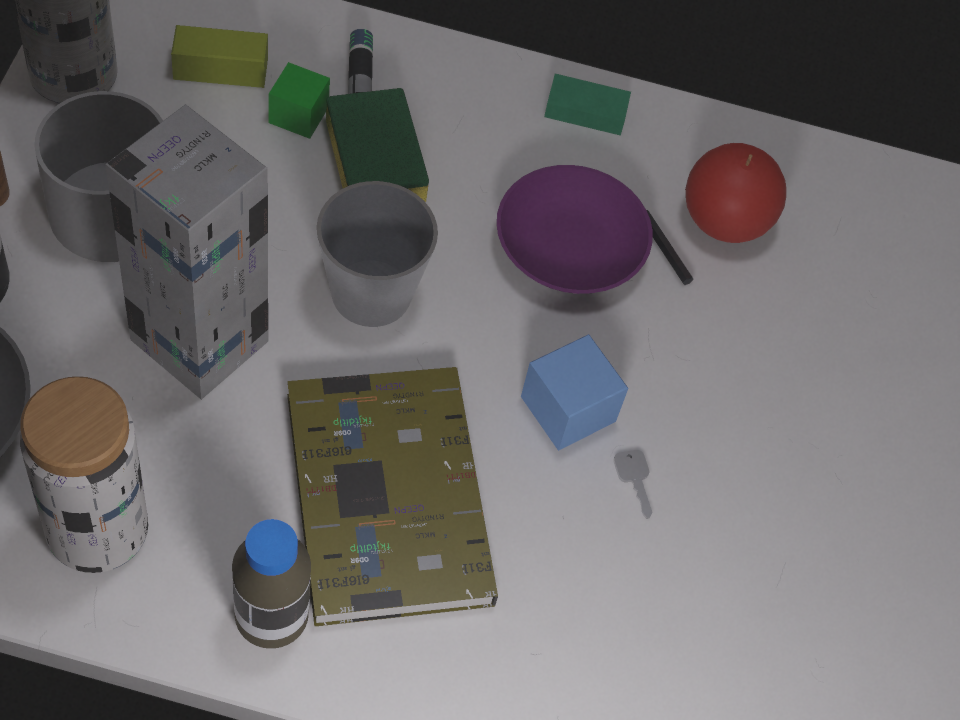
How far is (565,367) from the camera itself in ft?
3.570

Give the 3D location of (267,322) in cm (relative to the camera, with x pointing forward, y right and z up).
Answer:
(110.7, -14.5, 2.6)

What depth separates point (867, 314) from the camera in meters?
1.198

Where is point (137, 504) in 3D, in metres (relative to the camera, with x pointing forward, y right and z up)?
(0.988, -0.209, -0.088)

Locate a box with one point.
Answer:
(192,248)

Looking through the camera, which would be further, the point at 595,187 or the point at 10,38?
the point at 10,38

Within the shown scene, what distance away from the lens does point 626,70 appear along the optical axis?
2529 mm

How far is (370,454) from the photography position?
1.072 m

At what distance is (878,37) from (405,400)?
5.803ft

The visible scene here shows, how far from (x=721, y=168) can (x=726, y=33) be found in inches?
58.63

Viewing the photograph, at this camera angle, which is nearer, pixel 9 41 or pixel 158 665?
pixel 158 665

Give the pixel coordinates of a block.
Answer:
(573, 392)

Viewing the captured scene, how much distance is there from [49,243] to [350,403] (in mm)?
254

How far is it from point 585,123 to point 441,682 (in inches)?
18.46

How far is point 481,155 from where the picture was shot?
123.6cm

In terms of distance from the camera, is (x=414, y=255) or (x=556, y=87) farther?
(x=556, y=87)

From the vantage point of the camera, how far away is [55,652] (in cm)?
99.9

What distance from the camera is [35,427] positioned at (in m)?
0.913

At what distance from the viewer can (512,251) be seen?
1172mm
